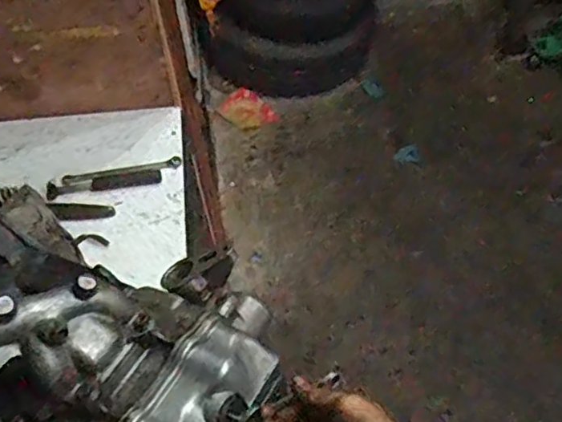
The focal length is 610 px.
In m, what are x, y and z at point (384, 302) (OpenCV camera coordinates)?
(0.264, 0.232, 1.540)

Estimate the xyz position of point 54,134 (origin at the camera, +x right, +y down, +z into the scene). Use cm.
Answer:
(-37.5, -12.7, 100.8)

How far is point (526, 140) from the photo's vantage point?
72.92 inches

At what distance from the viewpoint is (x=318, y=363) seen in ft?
4.927

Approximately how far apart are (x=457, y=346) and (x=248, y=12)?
107.9cm

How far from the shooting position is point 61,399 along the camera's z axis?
459 mm

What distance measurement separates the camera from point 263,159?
1.895 m

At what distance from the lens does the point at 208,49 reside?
179.0 centimetres

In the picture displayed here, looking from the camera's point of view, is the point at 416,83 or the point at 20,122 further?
the point at 416,83

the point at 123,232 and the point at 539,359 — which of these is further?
the point at 539,359

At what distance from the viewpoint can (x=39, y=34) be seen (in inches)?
34.99

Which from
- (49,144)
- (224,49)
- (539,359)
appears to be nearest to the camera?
(49,144)

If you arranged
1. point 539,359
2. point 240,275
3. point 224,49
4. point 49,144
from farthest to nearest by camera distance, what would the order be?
point 224,49, point 240,275, point 539,359, point 49,144

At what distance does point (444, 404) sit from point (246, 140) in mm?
948

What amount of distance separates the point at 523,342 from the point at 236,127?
102.3 centimetres

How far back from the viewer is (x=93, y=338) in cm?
48.6

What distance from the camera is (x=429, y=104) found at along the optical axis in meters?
1.904

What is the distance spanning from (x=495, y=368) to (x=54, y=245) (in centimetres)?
107.1

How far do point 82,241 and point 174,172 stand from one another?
17.6cm

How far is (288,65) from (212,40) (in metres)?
0.246

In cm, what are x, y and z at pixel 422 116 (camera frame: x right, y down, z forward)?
(45.2, -30.0, 192.2)

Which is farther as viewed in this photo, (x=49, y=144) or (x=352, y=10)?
(x=352, y=10)

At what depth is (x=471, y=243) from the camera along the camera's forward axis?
4.996 feet
